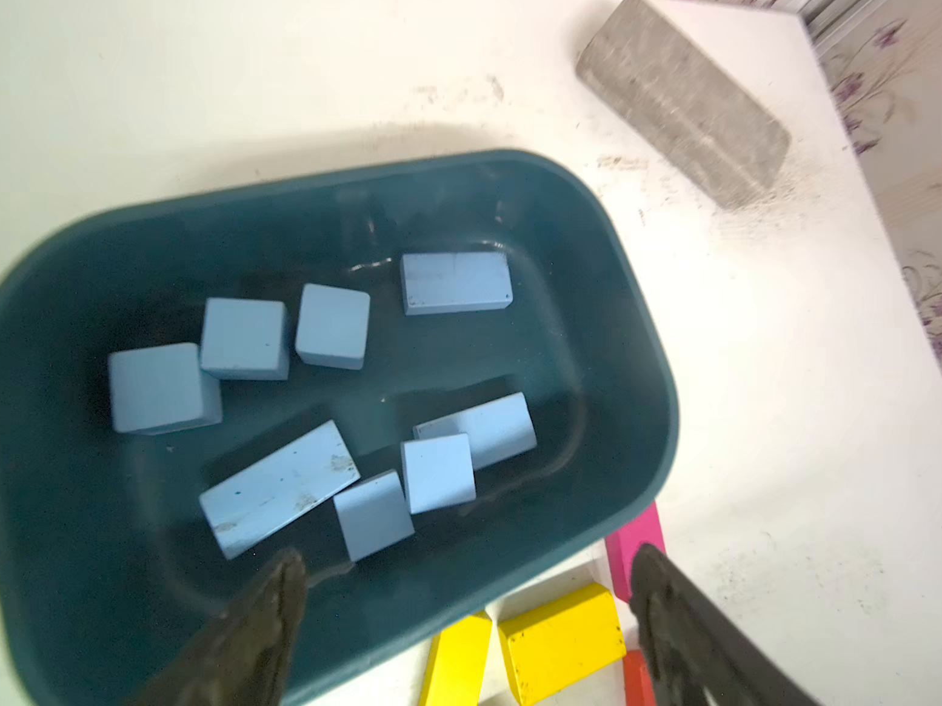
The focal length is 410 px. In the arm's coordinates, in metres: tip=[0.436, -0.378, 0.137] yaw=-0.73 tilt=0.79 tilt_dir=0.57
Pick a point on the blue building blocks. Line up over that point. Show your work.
Blue building blocks: at (279, 486)
Where the gripper would land: (414, 519)
Error right in the picture ≈ -0.058 m
Error up in the picture ≈ 0.014 m
Picture right, in the arm's axes = (cos(yaw), sin(yaw)) = (cos(-0.73), sin(-0.73)) = (0.745, -0.667)
Picture up, in the arm's axes = (-sin(yaw), cos(yaw)) = (0.667, 0.745)
Move = error right × picture right + error up × picture up = -0.058 × (0.745, -0.667) + 0.014 × (0.667, 0.745) = (-0.034, 0.049) m
Goal = tip + move = (0.436, -0.378) + (-0.034, 0.049) = (0.402, -0.329) m
Length of the move = √((-0.034)² + 0.049²) = 0.060 m
Lined up before moving (within 0.02 m)? 0.060 ≥ 0.02, so no
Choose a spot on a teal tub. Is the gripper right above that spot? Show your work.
Teal tub: at (271, 231)
Where the gripper would land: (414, 519)
Error right in the picture ≈ -0.071 m
Error up in the picture ≈ 0.118 m
Picture right, in the arm's axes = (cos(yaw), sin(yaw)) = (cos(-0.73), sin(-0.73)) = (0.745, -0.667)
Picture up, in the arm's axes = (-sin(yaw), cos(yaw)) = (0.667, 0.745)
Move = error right × picture right + error up × picture up = -0.071 × (0.745, -0.667) + 0.118 × (0.667, 0.745) = (0.026, 0.135) m
Goal = tip + move = (0.436, -0.378) + (0.026, 0.135) = (0.462, -0.243) m
Length of the move = √(0.026² + 0.135²) = 0.137 m
Lined up (within 0.02 m)? 0.137 ≥ 0.02, so no
